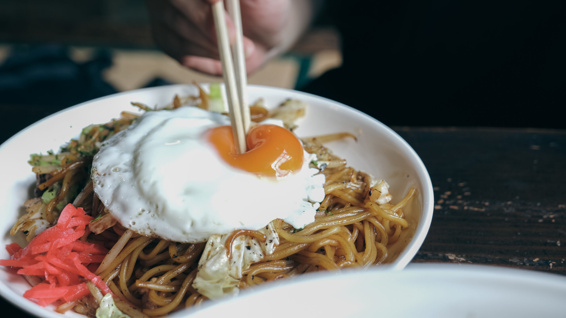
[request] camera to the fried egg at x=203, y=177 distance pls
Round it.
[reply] 0.19 meters
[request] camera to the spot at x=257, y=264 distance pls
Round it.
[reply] 0.19 meters
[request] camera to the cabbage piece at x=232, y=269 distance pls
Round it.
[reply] 0.18 meters
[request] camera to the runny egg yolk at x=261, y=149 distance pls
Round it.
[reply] 0.20 meters
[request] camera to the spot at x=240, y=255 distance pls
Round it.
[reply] 0.18 meters
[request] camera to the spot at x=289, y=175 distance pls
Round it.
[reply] 0.20 meters
